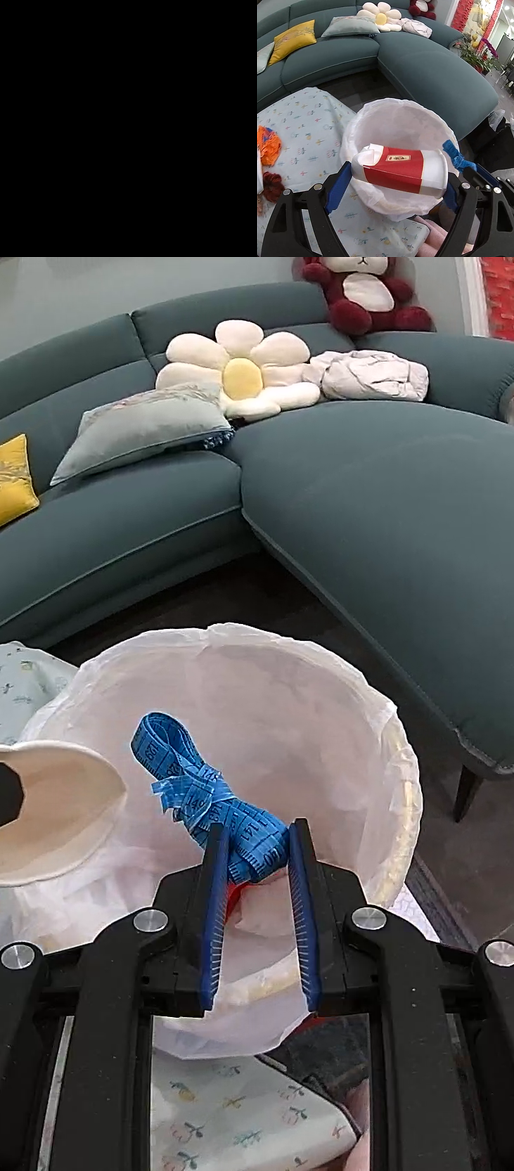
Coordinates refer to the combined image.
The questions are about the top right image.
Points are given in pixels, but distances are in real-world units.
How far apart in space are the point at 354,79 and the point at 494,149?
129.2 cm

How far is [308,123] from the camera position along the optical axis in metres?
0.26

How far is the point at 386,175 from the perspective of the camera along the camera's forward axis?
0.305 ft

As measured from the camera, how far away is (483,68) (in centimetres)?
105.2

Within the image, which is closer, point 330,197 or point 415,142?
point 330,197

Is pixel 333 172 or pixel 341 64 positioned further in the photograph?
pixel 341 64

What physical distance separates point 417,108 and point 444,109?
227 mm

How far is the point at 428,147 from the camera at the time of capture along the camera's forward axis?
1.131 feet

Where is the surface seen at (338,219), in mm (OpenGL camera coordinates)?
(-88, -165, -164)

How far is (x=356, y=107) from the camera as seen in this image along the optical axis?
0.88 metres

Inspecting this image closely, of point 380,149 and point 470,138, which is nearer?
point 380,149

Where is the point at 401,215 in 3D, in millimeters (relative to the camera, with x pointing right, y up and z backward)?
(36, -204, -229)

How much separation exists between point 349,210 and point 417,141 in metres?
0.28

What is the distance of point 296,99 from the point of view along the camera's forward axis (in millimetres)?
302

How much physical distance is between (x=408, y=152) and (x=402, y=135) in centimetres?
28.3

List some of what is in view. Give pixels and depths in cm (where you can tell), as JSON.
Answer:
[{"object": "bin", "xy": [410, 126], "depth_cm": 35.3}, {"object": "orange wrapper", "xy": [269, 146]}, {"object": "table", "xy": [311, 126], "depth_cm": 25.9}]

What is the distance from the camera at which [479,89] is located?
0.54m

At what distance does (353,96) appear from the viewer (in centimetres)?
93.1
